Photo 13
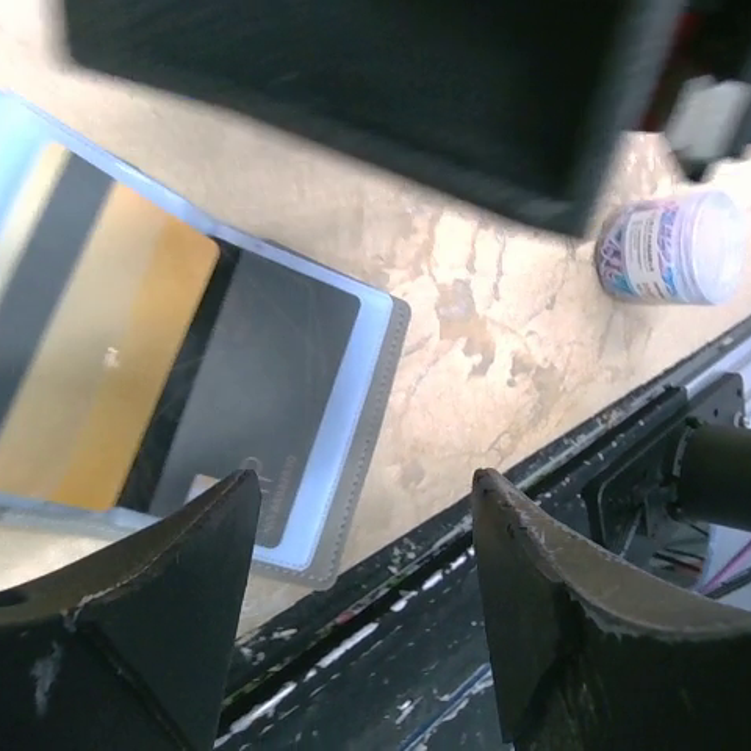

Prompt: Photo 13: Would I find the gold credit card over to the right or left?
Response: left

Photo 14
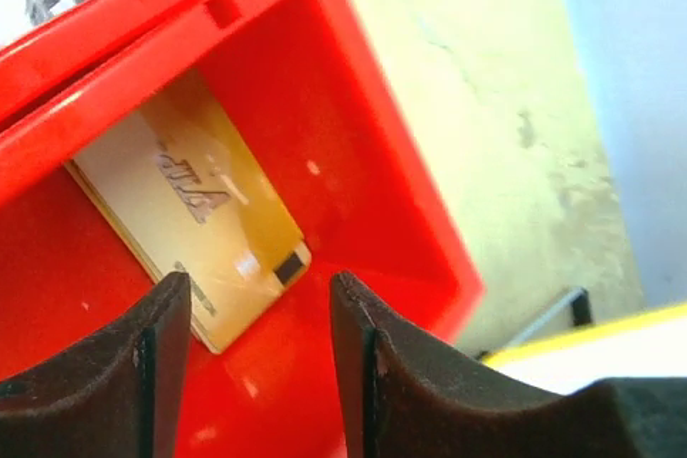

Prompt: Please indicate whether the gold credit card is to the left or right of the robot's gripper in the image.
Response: left

